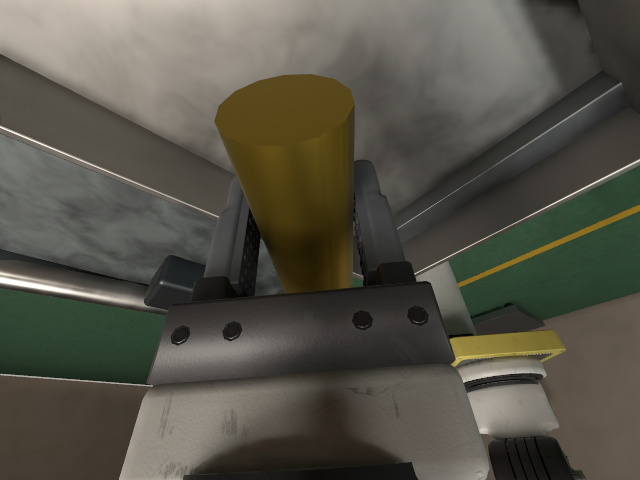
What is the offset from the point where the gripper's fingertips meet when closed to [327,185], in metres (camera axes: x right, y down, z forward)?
(0.009, 0.011, -0.046)

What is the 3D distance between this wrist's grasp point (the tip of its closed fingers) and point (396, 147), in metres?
0.18

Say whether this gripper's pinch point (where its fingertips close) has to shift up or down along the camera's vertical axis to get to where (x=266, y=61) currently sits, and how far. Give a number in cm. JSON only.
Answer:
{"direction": "up", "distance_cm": 10.5}

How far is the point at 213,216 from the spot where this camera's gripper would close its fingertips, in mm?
147

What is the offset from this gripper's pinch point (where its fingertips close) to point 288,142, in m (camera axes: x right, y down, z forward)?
(0.000, 0.003, -0.059)

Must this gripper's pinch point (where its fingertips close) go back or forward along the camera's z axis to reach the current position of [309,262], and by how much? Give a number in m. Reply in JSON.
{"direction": "back", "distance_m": 0.019}

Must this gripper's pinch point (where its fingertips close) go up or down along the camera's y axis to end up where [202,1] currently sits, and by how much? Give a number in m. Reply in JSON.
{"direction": "up", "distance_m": 0.125}

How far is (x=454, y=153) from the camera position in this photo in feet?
0.92

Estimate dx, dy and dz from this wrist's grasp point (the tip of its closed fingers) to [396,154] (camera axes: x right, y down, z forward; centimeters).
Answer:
(8.3, -5.8, 15.0)

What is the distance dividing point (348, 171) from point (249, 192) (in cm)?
3.2

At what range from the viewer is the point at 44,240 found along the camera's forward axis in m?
0.37

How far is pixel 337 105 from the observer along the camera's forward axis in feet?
0.25

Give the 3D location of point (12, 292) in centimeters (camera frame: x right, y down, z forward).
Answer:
(-241.4, 41.2, 219.2)

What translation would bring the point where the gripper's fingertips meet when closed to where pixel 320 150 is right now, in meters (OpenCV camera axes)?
(0.007, 0.004, -0.056)

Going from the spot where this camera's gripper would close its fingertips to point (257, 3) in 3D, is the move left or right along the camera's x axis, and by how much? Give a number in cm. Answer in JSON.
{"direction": "left", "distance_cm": 3.3}

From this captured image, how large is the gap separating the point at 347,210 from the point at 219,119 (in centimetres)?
4.9

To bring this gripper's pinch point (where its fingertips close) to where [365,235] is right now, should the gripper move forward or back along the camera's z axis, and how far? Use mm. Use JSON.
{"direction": "back", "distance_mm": 33}

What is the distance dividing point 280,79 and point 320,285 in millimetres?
81

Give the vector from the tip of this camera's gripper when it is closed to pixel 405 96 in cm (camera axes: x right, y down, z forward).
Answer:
(7.8, -9.2, 10.5)

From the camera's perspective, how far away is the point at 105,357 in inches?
141.91
